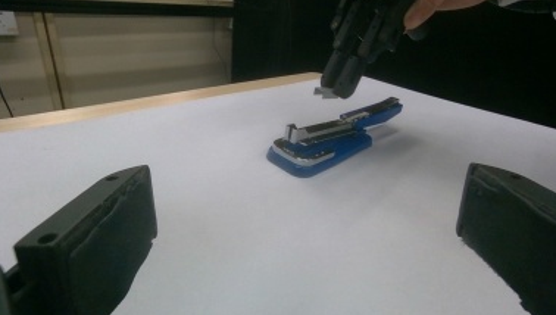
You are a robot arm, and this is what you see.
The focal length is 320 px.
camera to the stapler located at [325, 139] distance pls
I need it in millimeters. roughly 332 millimeters
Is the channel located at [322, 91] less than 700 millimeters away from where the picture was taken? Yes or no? yes
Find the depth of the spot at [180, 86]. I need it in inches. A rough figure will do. roughly 67 inches
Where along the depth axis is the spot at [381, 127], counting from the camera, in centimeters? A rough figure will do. roughly 45 centimeters
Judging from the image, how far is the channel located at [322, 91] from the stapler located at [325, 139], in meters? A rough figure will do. roughly 0.05 meters
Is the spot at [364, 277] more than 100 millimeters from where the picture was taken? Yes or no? yes
